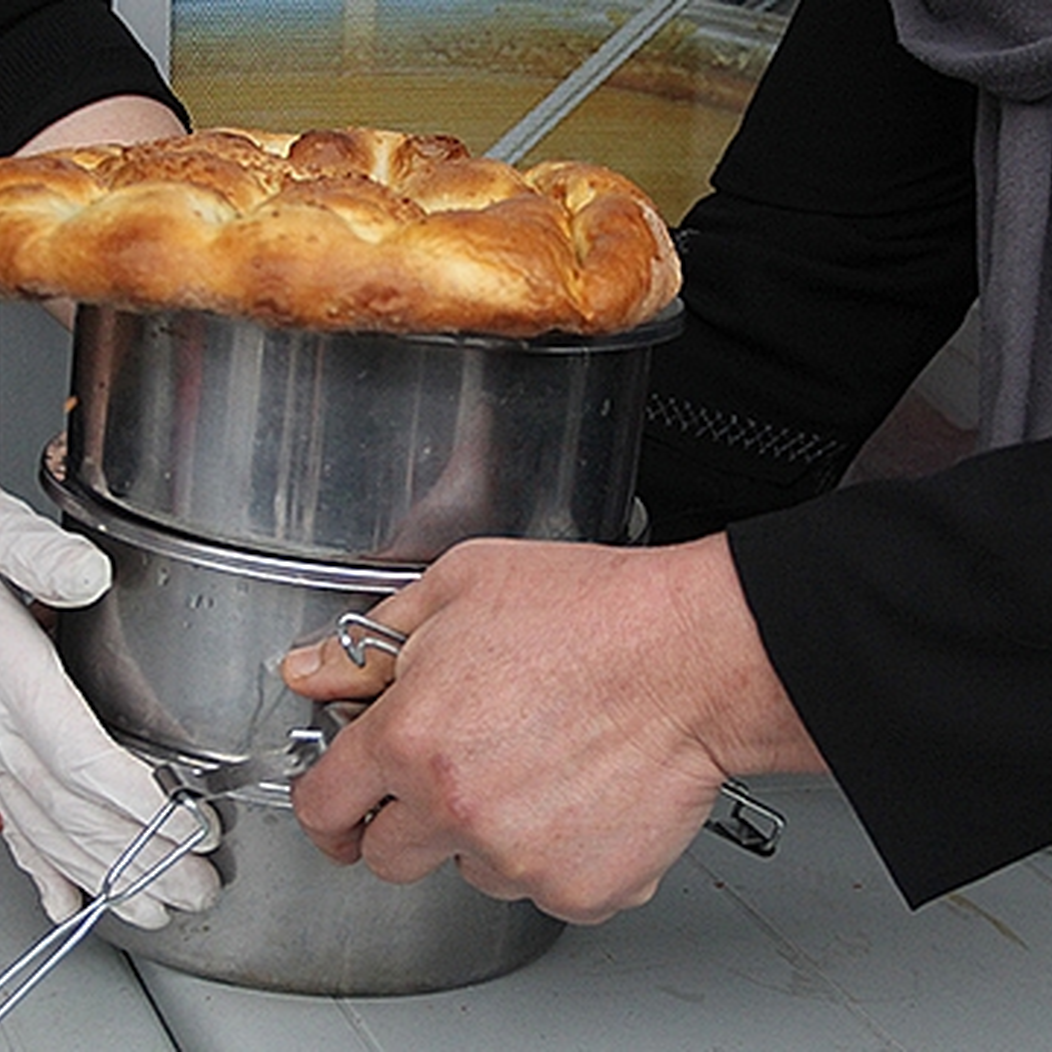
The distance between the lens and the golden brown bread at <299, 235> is 0.86 m.
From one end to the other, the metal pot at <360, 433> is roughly 0.17 m.
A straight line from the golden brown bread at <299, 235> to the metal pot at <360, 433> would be 0.07 m long.
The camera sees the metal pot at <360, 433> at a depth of 0.90 m.
